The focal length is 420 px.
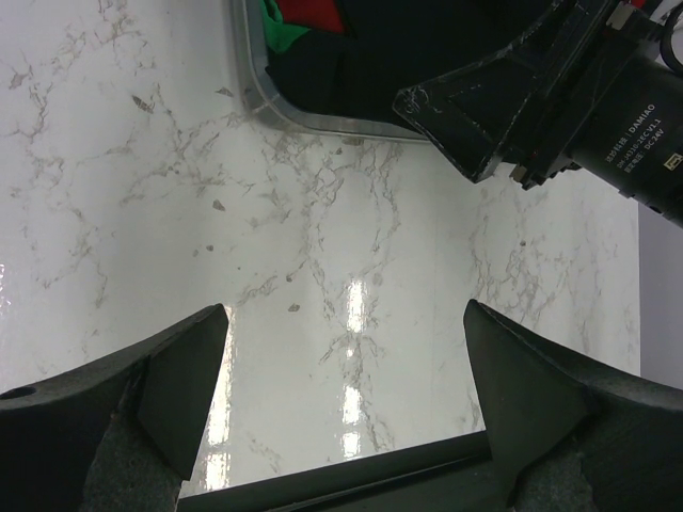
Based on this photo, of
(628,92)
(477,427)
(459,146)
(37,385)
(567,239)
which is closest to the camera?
(37,385)

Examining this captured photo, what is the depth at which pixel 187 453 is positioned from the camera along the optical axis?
0.369ft

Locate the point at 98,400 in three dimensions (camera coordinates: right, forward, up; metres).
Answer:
(-0.044, 0.073, -0.025)

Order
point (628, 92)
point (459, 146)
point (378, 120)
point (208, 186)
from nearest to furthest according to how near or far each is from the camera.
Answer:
point (628, 92), point (459, 146), point (378, 120), point (208, 186)

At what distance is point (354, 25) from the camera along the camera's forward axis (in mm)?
334

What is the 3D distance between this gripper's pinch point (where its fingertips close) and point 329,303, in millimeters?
229

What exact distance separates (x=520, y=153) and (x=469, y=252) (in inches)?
10.74

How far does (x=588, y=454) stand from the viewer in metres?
0.072

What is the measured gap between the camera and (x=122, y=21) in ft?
0.953

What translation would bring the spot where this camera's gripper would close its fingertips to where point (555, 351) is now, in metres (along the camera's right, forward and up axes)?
(0.050, -0.053, -0.003)

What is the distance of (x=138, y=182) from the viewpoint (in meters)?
0.293

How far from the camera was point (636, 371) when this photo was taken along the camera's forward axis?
720 millimetres

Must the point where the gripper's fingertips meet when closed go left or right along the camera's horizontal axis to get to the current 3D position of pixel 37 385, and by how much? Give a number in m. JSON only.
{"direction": "left", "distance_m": 0.057}

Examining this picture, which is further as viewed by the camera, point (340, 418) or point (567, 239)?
point (567, 239)

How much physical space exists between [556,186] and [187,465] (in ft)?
2.026

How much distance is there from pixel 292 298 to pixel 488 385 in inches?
9.86

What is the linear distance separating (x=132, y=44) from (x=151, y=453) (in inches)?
11.87

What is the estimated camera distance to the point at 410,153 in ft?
1.443

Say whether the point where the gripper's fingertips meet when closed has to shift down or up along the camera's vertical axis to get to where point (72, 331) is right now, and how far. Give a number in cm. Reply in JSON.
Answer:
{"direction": "down", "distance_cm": 2.9}

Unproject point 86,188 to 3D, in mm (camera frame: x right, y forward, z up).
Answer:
(-173, 275, 47)

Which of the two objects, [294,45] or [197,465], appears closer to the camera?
[294,45]

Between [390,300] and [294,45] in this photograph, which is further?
[390,300]

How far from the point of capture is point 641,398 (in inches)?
2.54

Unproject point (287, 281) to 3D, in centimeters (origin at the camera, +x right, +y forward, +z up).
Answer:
(-5.0, 35.5, -1.9)

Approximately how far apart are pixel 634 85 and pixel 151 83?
11.80 inches

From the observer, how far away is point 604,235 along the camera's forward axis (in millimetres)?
675

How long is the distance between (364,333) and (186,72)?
267 mm
